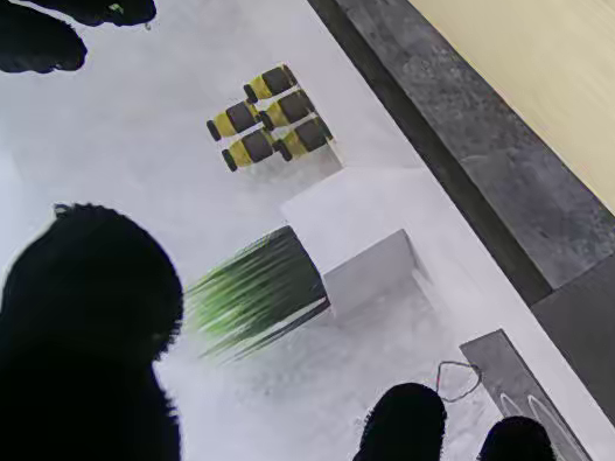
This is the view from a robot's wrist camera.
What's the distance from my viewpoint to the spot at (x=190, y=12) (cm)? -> That's 74.4cm.
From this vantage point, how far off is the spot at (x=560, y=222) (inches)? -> That's 19.0in.
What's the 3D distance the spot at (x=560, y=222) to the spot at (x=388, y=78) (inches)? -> Estimated: 8.7in.
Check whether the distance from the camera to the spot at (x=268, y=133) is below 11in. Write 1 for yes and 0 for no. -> 0
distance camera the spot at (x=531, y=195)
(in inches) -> 19.8in or so.
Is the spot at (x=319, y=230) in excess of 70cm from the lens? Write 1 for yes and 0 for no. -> 0
